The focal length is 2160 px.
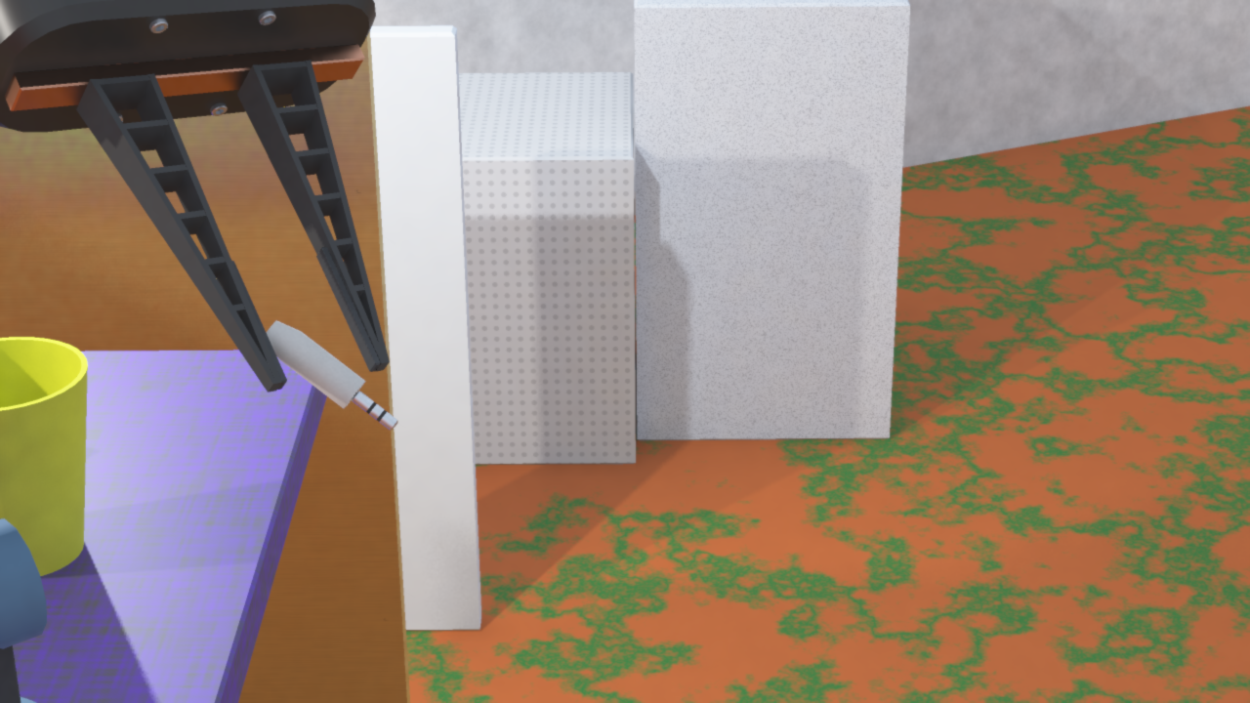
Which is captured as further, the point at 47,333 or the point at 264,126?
the point at 47,333

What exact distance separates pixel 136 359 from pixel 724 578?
1.63 metres

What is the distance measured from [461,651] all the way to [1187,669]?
2.989 feet

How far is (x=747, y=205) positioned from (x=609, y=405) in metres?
0.35

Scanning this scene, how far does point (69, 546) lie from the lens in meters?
1.12

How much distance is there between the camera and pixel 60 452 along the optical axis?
1092 millimetres

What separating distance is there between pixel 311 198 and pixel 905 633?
224.4cm

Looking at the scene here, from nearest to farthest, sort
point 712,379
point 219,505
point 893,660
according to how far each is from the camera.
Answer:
point 219,505 → point 893,660 → point 712,379

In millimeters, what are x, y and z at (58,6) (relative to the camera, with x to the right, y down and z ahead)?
(-152, -92, 578)

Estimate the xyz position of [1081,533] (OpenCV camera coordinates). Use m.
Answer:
(0.635, 0.253, 3.002)

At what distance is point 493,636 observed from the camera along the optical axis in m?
2.77

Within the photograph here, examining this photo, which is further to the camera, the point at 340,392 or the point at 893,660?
the point at 893,660

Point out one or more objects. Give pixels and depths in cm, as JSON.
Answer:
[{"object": "plug", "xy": [323, 371], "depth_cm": 58.4}]

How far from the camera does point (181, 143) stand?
60.0 cm

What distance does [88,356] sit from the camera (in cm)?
136.2

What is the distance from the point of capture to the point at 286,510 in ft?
3.97

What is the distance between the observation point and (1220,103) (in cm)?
464.8

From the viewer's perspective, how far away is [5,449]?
1072 millimetres
